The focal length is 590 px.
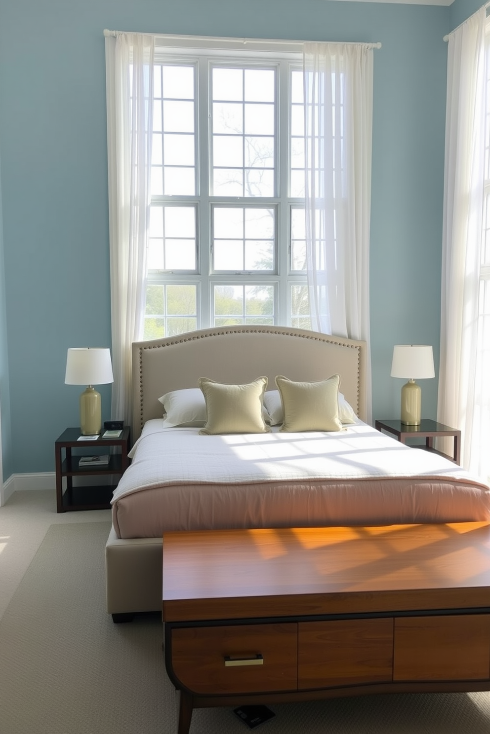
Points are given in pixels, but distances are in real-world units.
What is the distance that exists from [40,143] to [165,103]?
985 mm

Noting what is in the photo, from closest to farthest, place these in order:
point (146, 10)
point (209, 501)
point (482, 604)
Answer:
point (482, 604), point (209, 501), point (146, 10)

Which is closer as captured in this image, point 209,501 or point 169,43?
point 209,501

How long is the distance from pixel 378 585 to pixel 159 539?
3.26ft

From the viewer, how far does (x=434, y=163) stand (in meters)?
4.72

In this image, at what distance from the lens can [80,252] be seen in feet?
14.5

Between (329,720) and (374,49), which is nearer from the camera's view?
(329,720)

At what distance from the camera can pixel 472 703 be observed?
2.10 m

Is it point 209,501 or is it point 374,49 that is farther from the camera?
point 374,49

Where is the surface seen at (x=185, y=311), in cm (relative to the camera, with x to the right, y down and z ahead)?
(-47, -44, 463)

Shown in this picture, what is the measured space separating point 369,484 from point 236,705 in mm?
1145

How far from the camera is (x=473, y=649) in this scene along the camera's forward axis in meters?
1.97

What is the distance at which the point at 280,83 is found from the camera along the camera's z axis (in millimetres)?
4551

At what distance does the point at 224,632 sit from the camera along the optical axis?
6.23ft

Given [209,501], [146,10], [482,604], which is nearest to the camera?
[482,604]

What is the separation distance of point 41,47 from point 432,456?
390cm

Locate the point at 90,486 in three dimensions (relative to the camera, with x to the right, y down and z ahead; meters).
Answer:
(-1.21, 0.93, 4.57)

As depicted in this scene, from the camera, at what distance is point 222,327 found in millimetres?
4473

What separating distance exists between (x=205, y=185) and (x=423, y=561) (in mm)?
3328

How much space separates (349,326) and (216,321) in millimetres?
1059

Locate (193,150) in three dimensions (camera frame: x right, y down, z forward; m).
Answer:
(-0.40, -1.68, 4.56)

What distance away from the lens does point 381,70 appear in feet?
15.1

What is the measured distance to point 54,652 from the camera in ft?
7.81
